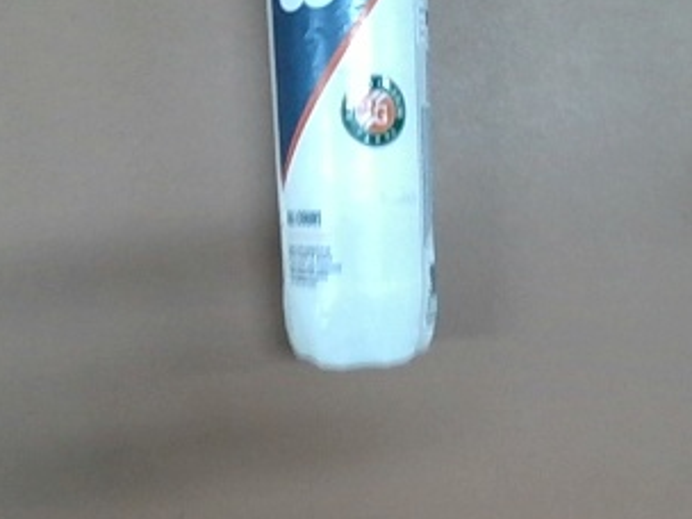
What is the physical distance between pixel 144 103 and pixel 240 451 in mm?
192

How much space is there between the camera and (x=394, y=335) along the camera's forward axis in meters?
0.407

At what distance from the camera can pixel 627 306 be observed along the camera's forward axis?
18.57 inches

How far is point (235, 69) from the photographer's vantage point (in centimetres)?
45.9

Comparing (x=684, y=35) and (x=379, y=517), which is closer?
(x=684, y=35)

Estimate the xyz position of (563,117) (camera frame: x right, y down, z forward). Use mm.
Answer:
(111, -72, 460)

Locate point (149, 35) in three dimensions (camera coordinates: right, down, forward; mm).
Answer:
(-99, -111, 457)

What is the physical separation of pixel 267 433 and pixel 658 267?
23.0 cm

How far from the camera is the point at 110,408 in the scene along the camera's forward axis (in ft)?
1.577

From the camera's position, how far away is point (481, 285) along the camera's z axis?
1.547 feet

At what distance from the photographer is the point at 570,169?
463 mm

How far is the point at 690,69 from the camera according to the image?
1.497 feet

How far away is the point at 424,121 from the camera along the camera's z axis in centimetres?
40.5

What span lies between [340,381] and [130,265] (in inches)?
5.03

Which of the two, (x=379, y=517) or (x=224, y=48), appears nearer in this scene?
(x=224, y=48)

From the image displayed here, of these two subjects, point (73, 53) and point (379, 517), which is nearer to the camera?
point (73, 53)

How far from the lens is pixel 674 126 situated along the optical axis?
1.508 ft

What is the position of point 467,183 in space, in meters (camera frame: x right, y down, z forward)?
(0.063, -0.039, 0.465)

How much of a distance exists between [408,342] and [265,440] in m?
0.120

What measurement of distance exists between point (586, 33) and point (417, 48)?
0.351 feet

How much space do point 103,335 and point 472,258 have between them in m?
0.202
